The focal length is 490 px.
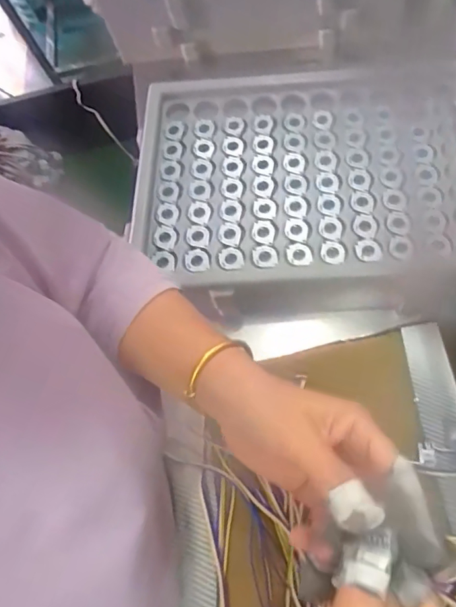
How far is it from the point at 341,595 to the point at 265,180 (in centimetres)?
43.9

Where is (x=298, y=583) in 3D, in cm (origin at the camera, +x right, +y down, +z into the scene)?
(5.6, 21.4, 36.6)

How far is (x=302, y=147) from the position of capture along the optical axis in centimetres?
55.8

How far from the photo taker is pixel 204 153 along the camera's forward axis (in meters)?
0.586

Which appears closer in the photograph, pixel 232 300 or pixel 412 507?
pixel 412 507

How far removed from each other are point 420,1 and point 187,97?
1.909 ft

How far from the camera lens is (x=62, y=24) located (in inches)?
86.11

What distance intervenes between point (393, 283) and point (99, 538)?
0.343 meters

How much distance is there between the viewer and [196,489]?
430 mm

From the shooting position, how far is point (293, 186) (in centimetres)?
54.1

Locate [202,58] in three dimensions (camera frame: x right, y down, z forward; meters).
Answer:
(-0.032, -0.353, 0.715)

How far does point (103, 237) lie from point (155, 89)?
32.2 centimetres

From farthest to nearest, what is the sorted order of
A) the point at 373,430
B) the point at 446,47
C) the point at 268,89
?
1. the point at 446,47
2. the point at 268,89
3. the point at 373,430

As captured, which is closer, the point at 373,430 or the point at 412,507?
the point at 412,507

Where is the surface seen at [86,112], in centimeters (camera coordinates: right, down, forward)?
(-25.1, -35.1, 94.9)

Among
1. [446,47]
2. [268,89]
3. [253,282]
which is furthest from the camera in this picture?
[446,47]

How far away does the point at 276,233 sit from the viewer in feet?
1.707

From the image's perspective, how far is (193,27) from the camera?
2.200ft

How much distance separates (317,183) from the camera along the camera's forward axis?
534 millimetres

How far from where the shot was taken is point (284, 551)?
376 mm

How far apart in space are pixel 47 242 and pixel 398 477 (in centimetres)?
26.2

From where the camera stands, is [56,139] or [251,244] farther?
[56,139]

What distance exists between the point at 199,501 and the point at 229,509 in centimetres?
2.9
